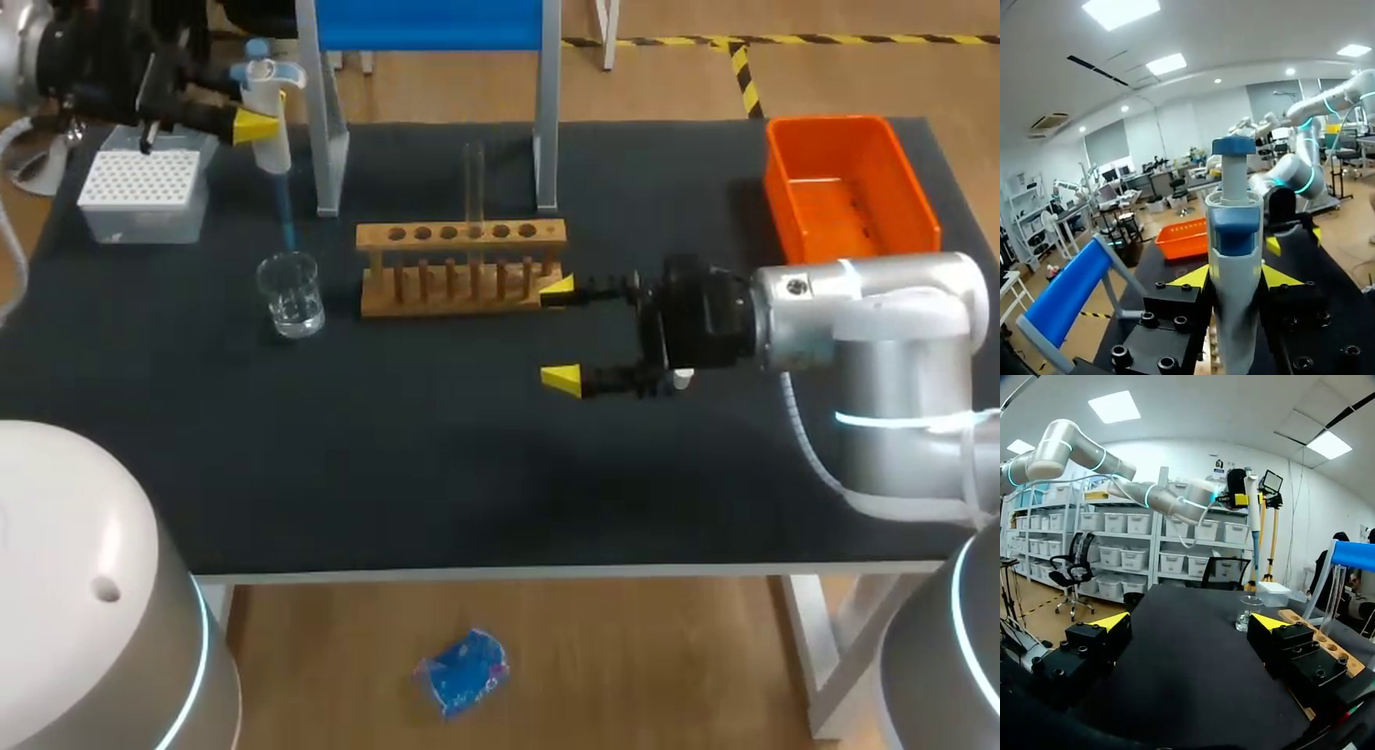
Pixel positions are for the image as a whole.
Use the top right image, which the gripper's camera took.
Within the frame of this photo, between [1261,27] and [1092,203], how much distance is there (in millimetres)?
3540

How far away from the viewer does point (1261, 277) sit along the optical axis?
0.093 m

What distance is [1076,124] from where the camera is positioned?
410.0 cm

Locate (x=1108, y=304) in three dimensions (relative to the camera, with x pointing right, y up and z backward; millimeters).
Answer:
(-873, -1134, -1645)

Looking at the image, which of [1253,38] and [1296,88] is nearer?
[1253,38]

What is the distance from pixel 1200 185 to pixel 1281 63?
3.339 meters

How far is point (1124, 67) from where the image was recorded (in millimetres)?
2532

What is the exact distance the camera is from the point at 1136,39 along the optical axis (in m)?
1.868

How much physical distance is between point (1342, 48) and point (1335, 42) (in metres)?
0.458

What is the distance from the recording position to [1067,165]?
5.047 meters

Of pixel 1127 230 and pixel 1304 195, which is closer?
pixel 1304 195

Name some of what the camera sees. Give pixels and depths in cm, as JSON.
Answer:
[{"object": "pipette", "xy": [1234, 259], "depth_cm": 8.0}]

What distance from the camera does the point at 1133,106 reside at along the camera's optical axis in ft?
15.074

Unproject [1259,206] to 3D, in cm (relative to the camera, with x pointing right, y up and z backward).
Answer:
(3.1, -0.9, -8.2)

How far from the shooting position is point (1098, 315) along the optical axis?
58.48 inches

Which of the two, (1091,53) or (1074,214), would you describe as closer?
(1091,53)

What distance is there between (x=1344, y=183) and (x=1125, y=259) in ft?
12.144

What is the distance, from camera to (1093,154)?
585.7cm
